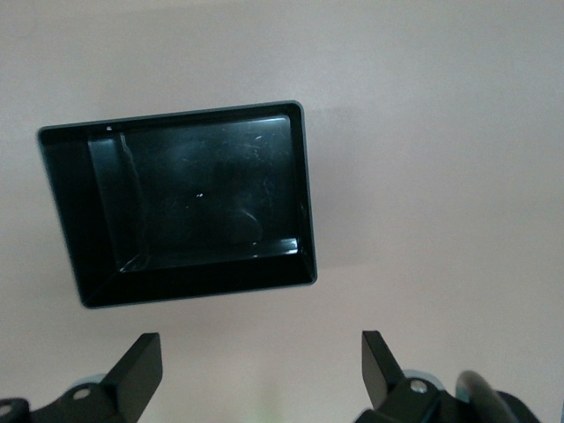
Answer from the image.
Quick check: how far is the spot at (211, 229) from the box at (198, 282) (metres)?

Roughly 0.09 meters in a straight line.

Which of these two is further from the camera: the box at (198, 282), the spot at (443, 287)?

That's the spot at (443, 287).

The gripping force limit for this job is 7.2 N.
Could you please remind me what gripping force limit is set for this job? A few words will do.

7.2 N

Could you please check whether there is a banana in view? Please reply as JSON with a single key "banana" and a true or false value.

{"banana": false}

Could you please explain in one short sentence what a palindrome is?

A palindrome is a word or phrase that reads the same forwards and backwards.

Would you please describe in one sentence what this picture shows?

An empty black rectangular tray rests on a plain pale surface, with two dark gripper fingers visible along the bottom edge.

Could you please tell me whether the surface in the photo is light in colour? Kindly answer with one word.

Yes

